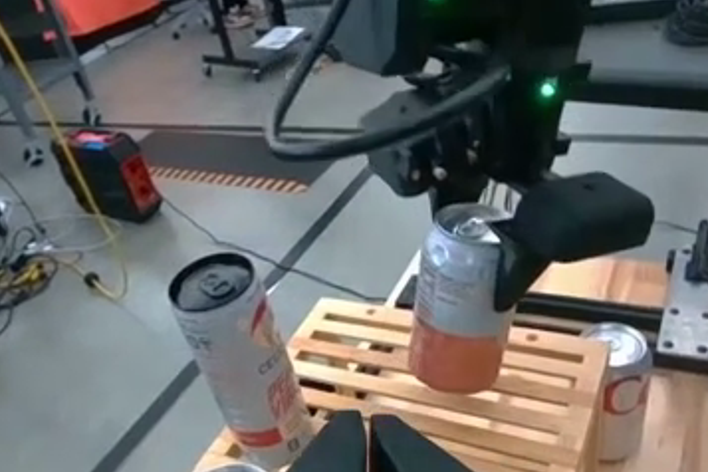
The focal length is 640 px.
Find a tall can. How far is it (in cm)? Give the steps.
Position in the image: (219, 302)
Opposite edges: (207, 379), (282, 342)
Size in pixels = √((282 - 207)² + (379 - 342)²) = 84 px
Physical size ≈ 5.2 cm
Depth = focal length · physical size / size in pixels = 640 · 5.2 / 84 = 39.6 cm
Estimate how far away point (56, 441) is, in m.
2.075
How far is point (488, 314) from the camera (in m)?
0.404
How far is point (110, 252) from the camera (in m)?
2.963
